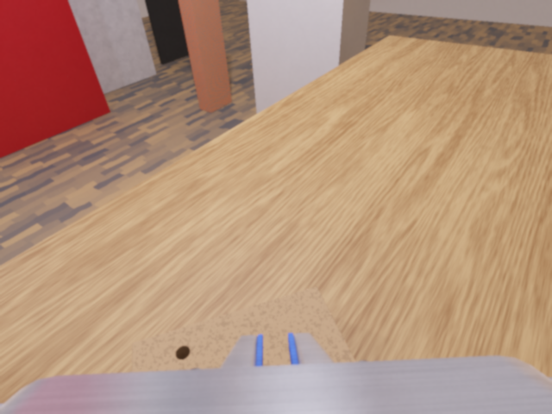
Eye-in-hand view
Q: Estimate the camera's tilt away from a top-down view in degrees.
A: 50 deg
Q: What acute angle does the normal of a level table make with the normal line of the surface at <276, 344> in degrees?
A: 0 deg
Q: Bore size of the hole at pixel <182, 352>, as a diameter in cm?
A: 1.2 cm
